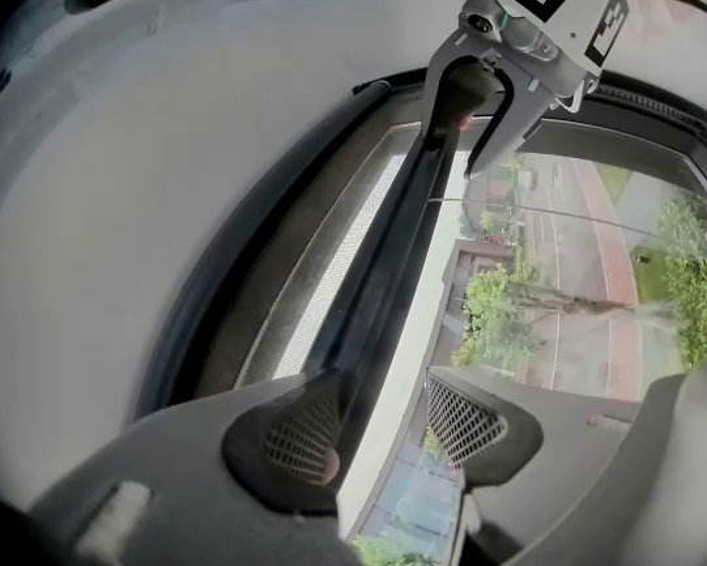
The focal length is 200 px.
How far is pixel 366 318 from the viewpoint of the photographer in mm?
124

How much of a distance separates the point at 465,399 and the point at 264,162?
41.2cm

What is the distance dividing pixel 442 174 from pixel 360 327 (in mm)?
154

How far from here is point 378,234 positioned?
0.137 metres

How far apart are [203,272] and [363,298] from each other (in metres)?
0.184

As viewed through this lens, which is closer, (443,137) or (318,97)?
(443,137)

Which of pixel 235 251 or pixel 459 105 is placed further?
pixel 235 251

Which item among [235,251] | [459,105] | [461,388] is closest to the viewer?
[461,388]

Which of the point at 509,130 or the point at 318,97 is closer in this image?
the point at 509,130

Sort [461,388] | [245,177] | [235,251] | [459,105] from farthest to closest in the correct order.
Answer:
[245,177], [235,251], [459,105], [461,388]

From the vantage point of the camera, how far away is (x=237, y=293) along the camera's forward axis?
0.645 feet

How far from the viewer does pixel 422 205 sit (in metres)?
0.142

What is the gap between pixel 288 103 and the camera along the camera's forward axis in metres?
0.295

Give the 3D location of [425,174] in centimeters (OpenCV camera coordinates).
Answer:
(6.2, -9.6, 15.2)

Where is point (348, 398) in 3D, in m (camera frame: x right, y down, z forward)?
(-0.004, 0.070, 0.112)

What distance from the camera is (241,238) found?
20.6cm

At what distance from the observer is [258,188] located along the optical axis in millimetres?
227

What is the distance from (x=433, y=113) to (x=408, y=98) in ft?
1.042

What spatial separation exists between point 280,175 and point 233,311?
0.175 metres

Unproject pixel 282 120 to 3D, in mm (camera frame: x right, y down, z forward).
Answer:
(-143, -304, 303)

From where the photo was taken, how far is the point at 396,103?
33.0 cm

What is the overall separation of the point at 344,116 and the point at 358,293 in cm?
33.4

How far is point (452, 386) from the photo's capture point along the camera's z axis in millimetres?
88
